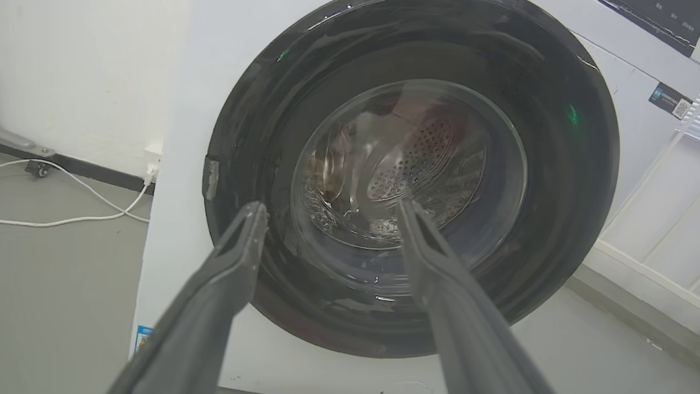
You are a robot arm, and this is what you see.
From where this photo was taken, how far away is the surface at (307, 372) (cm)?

60.4

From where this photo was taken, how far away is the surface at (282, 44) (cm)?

32.5

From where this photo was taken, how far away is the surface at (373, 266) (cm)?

52.1

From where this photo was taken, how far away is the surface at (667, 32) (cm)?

42.3

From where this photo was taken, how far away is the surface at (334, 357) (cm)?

59.1

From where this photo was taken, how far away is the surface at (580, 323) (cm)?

128.5

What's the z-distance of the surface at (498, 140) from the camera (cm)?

42.0

